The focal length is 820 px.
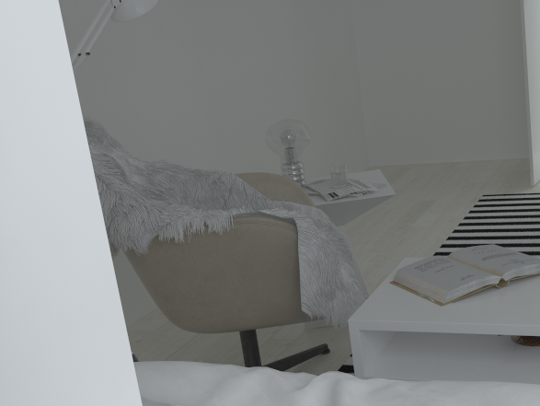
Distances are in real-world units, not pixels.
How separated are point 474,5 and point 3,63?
227 inches

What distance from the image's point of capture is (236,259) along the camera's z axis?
89.5 inches

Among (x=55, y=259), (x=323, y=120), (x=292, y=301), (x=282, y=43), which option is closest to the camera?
(x=55, y=259)

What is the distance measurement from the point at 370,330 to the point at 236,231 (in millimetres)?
572

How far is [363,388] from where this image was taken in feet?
2.37

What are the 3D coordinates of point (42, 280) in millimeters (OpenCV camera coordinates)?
(-85, 29, 308)

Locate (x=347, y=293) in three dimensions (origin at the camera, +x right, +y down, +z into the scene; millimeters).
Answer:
(222, 258, 2321)

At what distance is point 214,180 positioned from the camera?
2.82 metres

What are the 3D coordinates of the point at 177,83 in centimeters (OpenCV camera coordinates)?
(-44, -57, 395)

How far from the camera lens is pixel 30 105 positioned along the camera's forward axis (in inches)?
12.1

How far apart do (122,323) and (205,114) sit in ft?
12.7

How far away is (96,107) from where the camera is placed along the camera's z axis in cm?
341

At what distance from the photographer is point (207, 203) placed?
9.22 ft

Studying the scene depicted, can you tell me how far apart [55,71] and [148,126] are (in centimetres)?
345

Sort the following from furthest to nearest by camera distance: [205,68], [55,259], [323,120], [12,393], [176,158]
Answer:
[323,120], [205,68], [176,158], [55,259], [12,393]

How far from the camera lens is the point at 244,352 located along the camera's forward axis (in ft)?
8.76

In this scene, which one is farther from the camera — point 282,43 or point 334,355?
point 282,43

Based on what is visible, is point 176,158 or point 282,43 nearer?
point 176,158

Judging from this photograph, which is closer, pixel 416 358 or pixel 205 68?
pixel 416 358

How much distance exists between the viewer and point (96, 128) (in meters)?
2.55

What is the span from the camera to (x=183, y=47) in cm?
401

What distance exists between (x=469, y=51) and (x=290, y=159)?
2.99m

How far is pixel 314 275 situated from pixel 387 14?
412cm
